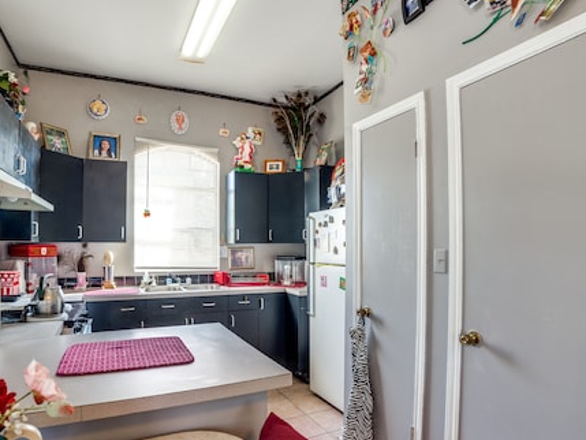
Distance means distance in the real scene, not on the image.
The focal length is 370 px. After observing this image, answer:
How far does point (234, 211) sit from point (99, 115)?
1.67 metres

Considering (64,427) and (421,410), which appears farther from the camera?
(421,410)

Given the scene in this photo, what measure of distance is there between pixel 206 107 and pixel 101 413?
3747 millimetres

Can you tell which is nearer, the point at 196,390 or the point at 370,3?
the point at 196,390

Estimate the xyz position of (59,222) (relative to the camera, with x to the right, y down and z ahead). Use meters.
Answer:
(-2.08, 0.02, 3.23)

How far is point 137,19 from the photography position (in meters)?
2.84

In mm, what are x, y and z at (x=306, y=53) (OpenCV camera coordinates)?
(115, -1479, 3415)

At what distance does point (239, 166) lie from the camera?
13.8ft

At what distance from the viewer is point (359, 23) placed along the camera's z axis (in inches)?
98.4

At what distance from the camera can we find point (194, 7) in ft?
8.88

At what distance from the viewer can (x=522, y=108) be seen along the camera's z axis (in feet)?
5.04

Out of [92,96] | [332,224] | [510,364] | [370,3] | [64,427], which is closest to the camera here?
[64,427]

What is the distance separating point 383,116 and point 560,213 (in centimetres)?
114

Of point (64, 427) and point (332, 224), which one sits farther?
point (332, 224)

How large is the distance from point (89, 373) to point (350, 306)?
1.66 meters

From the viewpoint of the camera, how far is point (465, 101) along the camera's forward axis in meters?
1.76

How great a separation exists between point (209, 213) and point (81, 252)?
1.37 metres

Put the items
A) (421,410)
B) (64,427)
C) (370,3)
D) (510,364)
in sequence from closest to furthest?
(64,427) → (510,364) → (421,410) → (370,3)

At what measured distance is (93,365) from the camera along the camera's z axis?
137 cm

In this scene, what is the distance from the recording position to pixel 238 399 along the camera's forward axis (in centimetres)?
132

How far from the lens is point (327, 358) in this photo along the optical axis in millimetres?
3156

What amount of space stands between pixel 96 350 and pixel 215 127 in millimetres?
3179

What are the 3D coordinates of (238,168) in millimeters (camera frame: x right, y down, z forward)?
(-619, -562, 4167)
